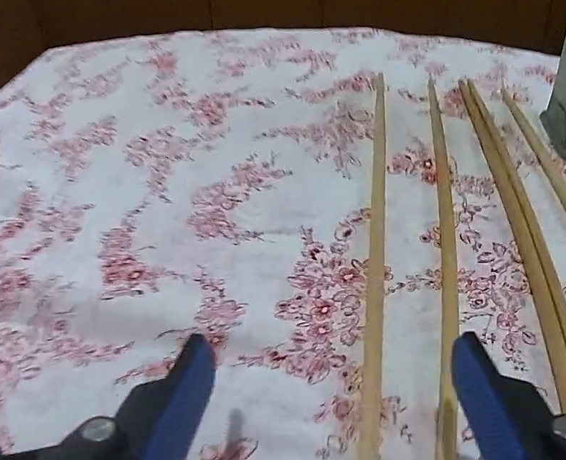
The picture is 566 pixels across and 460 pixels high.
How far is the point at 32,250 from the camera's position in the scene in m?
0.22

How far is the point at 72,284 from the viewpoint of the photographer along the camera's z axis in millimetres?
200

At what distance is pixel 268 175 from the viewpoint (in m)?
0.24

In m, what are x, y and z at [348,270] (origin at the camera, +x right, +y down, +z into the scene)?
(0.029, 0.018, 0.194)

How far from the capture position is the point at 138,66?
36.3 centimetres

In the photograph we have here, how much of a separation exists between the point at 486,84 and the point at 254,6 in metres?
1.26

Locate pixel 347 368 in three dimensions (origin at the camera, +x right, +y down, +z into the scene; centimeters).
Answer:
(2.4, 5.3, 16.1)

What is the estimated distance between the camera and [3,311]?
190 mm

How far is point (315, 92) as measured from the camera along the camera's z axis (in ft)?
0.99

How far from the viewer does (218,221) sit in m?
0.22

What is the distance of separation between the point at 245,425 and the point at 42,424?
8.7 cm

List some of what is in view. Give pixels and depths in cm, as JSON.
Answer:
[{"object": "floral tablecloth", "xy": [122, 209], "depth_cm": 23.4}]

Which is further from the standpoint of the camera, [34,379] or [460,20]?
[460,20]

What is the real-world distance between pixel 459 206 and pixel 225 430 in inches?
6.17

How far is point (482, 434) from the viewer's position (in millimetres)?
86

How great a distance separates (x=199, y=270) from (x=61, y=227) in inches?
3.71

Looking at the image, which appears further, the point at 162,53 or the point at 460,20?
the point at 460,20

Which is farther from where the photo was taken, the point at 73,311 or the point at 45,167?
the point at 45,167
